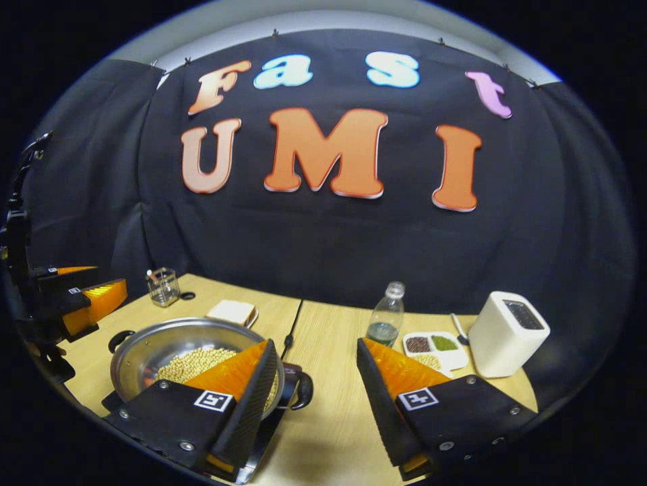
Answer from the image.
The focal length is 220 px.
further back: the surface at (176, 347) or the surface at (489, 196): the surface at (489, 196)
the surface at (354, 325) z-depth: 0.554 m
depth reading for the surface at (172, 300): 0.512 m
